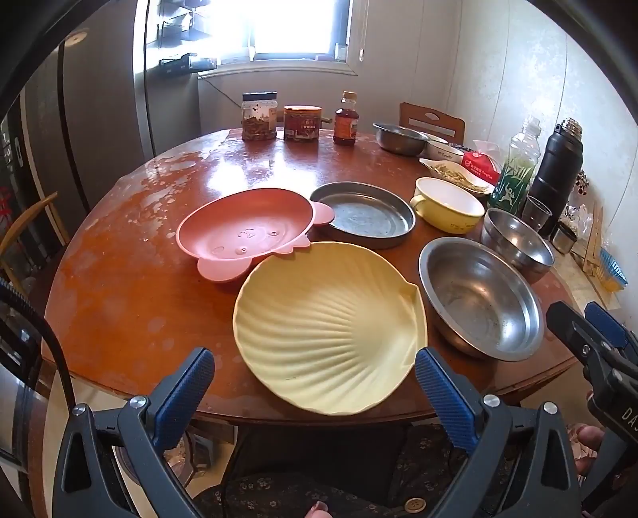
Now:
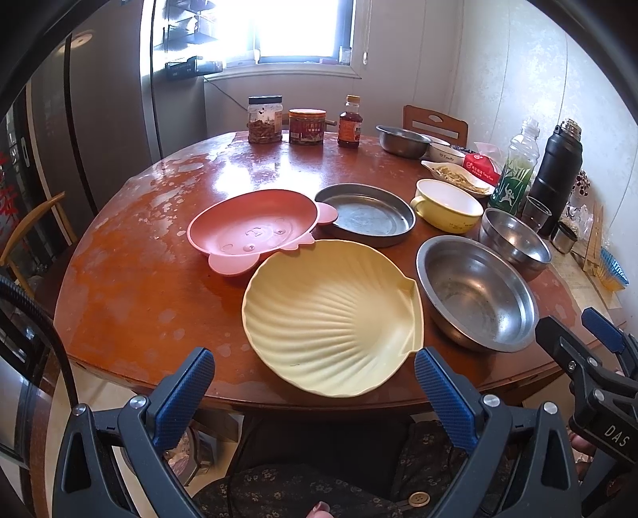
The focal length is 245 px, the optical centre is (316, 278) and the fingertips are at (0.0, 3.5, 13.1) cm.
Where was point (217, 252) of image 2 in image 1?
[207, 256]
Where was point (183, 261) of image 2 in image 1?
[173, 265]
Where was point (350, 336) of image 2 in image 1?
[349, 346]
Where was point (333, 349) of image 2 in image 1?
[332, 360]
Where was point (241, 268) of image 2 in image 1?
[232, 274]
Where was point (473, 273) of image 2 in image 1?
[476, 277]
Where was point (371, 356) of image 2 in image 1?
[372, 367]
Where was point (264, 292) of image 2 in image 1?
[256, 299]
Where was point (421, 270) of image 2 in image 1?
[423, 273]
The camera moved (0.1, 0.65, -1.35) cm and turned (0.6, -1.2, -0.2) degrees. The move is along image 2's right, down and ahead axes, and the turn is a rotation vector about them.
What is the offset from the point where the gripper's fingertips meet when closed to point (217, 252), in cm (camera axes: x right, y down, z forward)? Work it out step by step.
Same point in image 1: (207, 256)
Lens distortion: small
With the camera's turn undone = (207, 256) rotated by (-0.6, 1.2, 0.2) degrees = (213, 258)
Disparity in y = 258 - 252 = 6 px, too small to triangulate
Depth by eye ≈ 24.9 cm
Right of the camera ≈ -10.7 cm
Down from the camera ≈ -2.8 cm
Offset = (right, down, depth) - fingertips = (-10.7, -2.8, 24.9) - (0.0, 3.5, 13.1) = (-10.7, -6.3, 11.8) cm
Would closing now pinch that exact spot? no
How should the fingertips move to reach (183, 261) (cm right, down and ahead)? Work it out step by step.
Same point in image 1: (173, 265)
Lens distortion: too large to triangulate
Depth by eye ≈ 24.6 cm
Right of the camera ≈ -14.9 cm
Down from the camera ≈ -1.8 cm
Offset = (right, down, depth) - fingertips = (-14.9, -1.8, 24.6) - (0.0, 3.5, 13.1) = (-14.9, -5.3, 11.5) cm
Would closing now pinch that exact spot? no
